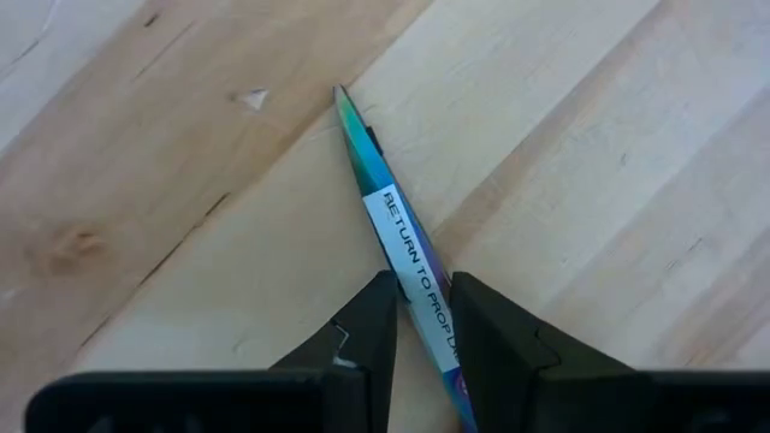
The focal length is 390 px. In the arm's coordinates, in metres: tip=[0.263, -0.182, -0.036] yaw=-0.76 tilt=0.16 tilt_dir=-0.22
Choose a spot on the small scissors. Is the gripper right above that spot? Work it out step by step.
Small scissors: at (383, 205)
Going straight down, the gripper lands at: (424, 287)
Gap right in the image ≈ -0.013 m
Gap up in the image ≈ 0.026 m
Image right, in the arm's axes = (cos(yaw), sin(yaw)) = (cos(-0.76), sin(-0.76)) = (0.725, -0.689)
Image up, in the arm's axes = (-sin(yaw), cos(yaw)) = (0.689, 0.725)
Move = gap right × image right + gap up × image up = -0.013 × (0.725, -0.689) + 0.026 × (0.689, 0.725) = (0.008, 0.028) m
New position = tip + move = (0.263, -0.182) + (0.008, 0.028) = (0.271, -0.154) m
Distance to move = √(0.008² + 0.028²) = 0.029 m
Lined up (within 0.02 m)? 0.029 ≥ 0.02, so no
